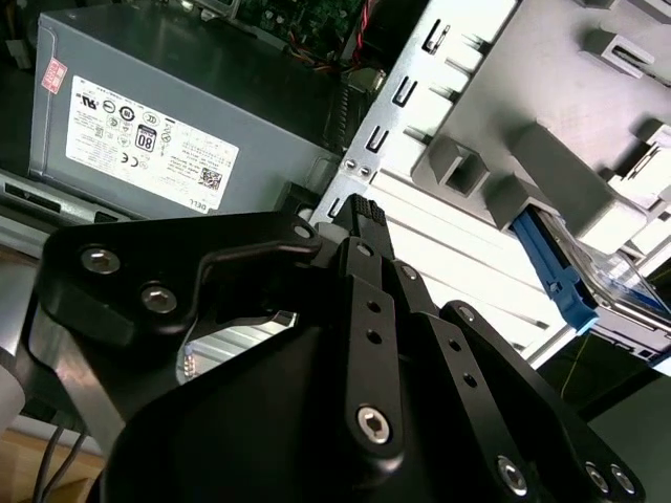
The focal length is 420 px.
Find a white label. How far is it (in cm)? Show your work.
Location: (122, 138)
Endpoints: (69, 115), (226, 183)
Size in pixels = √((226 - 69)² + (183 - 115)²) = 171 px
Physical size ≈ 7.7 cm
Distance = focal length · physical size / size in pixels = 420 · 7.7 / 171 = 18.9 cm
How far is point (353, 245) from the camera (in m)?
0.124
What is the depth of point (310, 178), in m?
0.202
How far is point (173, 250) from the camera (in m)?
0.084
